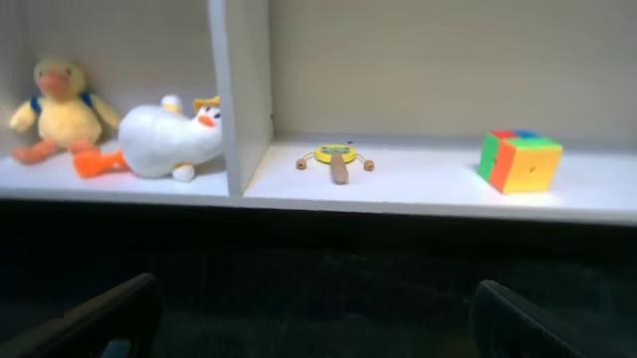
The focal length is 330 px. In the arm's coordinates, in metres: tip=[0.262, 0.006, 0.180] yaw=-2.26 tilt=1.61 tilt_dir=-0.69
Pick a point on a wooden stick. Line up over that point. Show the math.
Wooden stick: at (336, 162)
Where the gripper would land: below the picture
Offset right in the picture: about 0.018 m
Offset up in the picture: about 0.269 m
Picture right, in the arm's axes = (cos(yaw), sin(yaw)) = (cos(-2.26), sin(-2.26)) = (-0.636, -0.772)
Picture up, in the arm's axes = (-sin(yaw), cos(yaw)) = (0.772, -0.636)
Move = offset right * picture right + offset up * picture up = 0.018 * (-0.636, -0.772) + 0.269 * (0.772, -0.636) = (0.196, -0.185) m
Goal = tip + move = (0.262, 0.006) + (0.196, -0.185) = (0.458, -0.179) m
Distance to move = sqrt(0.196^2 + (-0.185)^2) = 0.270 m
Already lined up (within 0.02 m)? 0.270 >= 0.02, so no
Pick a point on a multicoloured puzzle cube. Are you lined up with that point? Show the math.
Multicoloured puzzle cube: at (518, 158)
Where the gripper would land: below the picture
Offset right in the picture: about 0.189 m
Offset up in the picture: about 0.218 m
Picture right, in the arm's axes = (cos(yaw), sin(yaw)) = (cos(-2.26), sin(-2.26)) = (-0.636, -0.772)
Picture up, in the arm's axes = (-sin(yaw), cos(yaw)) = (0.772, -0.636)
Move = offset right * picture right + offset up * picture up = 0.189 * (-0.636, -0.772) + 0.218 * (0.772, -0.636) = (0.048, -0.285) m
Goal = tip + move = (0.262, 0.006) + (0.048, -0.285) = (0.310, -0.279) m
Distance to move = sqrt(0.048^2 + (-0.285)^2) = 0.289 m
Lined up (within 0.02 m)? 0.289 >= 0.02, so no
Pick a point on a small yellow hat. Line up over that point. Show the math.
Small yellow hat: at (206, 102)
Where the gripper would land: below the picture
Offset right in the picture: about -0.121 m
Offset up in the picture: about 0.265 m
Picture right, in the arm's axes = (cos(yaw), sin(yaw)) = (cos(-2.26), sin(-2.26)) = (-0.636, -0.772)
Picture up, in the arm's axes = (-sin(yaw), cos(yaw)) = (0.772, -0.636)
Move = offset right * picture right + offset up * picture up = -0.121 * (-0.636, -0.772) + 0.265 * (0.772, -0.636) = (0.282, -0.075) m
Goal = tip + move = (0.262, 0.006) + (0.282, -0.075) = (0.544, -0.069) m
Distance to move = sqrt(0.282^2 + (-0.075)^2) = 0.292 m
Already lined up (within 0.02 m)? 0.292 >= 0.02, so no
